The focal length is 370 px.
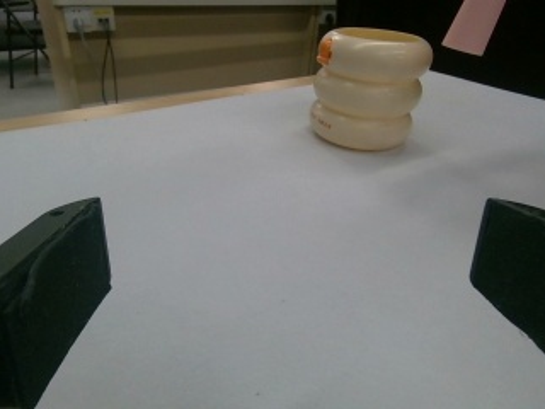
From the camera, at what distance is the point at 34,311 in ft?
0.203

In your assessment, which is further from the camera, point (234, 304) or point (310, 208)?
point (310, 208)

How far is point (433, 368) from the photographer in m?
0.170

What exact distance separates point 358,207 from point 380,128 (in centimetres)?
10.5

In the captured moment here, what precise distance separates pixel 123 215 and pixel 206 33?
4.958ft

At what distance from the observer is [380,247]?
0.239 m

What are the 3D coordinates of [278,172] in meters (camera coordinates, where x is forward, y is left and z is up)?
(0.313, -0.004, 0.027)

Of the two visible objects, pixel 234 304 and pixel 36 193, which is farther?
pixel 36 193

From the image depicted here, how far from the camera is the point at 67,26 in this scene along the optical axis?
4.195 ft

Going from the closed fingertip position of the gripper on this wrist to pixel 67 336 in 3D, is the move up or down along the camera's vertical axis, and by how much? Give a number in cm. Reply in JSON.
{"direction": "down", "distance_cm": 2.0}

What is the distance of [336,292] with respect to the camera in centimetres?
20.4

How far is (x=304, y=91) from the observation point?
0.521m

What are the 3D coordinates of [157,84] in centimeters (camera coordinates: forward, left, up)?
(155.1, 49.6, 51.6)

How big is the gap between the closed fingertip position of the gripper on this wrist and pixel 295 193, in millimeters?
175

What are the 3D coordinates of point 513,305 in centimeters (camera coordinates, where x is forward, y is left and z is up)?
(8.5, -5.3, -2.2)

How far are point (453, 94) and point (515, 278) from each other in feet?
1.782

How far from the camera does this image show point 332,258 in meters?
0.228

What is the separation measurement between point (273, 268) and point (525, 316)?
14.5 centimetres

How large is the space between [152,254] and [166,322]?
0.051 metres

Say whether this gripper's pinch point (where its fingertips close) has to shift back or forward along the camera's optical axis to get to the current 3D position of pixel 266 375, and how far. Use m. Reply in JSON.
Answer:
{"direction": "forward", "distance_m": 0.046}

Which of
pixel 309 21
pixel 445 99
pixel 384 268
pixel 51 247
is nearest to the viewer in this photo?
pixel 51 247

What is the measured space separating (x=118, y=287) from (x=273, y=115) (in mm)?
296

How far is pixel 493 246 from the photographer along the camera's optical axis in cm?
9.0

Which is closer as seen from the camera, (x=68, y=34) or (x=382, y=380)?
(x=382, y=380)

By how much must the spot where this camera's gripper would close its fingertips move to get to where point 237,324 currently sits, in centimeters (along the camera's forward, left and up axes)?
(6.7, 2.1, -5.2)

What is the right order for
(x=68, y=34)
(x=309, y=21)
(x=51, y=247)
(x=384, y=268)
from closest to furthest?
(x=51, y=247)
(x=384, y=268)
(x=68, y=34)
(x=309, y=21)

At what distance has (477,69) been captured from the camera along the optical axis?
0.994 meters
